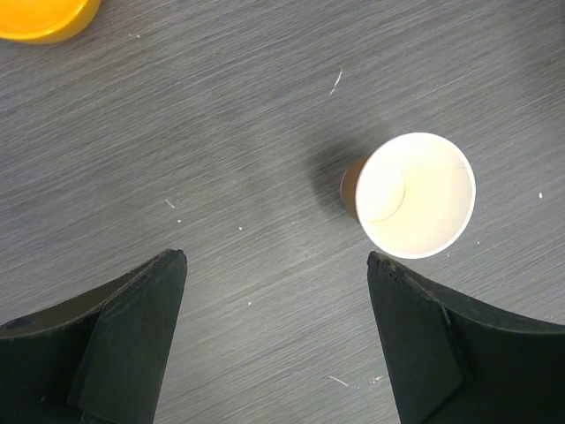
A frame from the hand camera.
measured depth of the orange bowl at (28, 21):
27.1 cm
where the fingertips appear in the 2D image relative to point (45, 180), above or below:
below
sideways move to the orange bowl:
left 19.6 cm
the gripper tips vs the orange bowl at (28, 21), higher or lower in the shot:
lower
